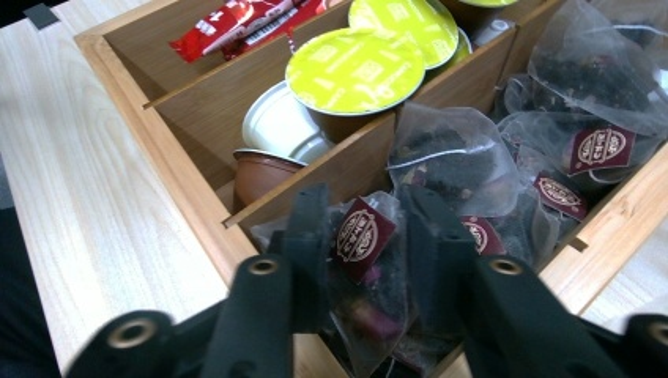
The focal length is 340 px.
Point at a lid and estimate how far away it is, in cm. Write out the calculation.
Location: (355, 68)
Edge pixels: (287, 71), (424, 71)
Size in pixels = 424 - 287 = 137 px
True size ≈ 5.2 cm
Distance from the camera = focal length × true size / size in pixels = 340 × 5.2 / 137 = 12.9 cm
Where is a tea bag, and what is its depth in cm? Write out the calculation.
Location: (451, 158)
Edge pixels: (389, 154), (514, 166)
Size in pixels = √((514 - 389)² + (166 - 154)²) = 126 px
True size ≈ 4.6 cm
Distance from the camera = focal length × true size / size in pixels = 340 × 4.6 / 126 = 12.4 cm
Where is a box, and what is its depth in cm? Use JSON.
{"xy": [185, 101], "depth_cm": 14.4}
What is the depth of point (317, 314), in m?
0.071
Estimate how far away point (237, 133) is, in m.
0.171
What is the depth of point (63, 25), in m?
0.323
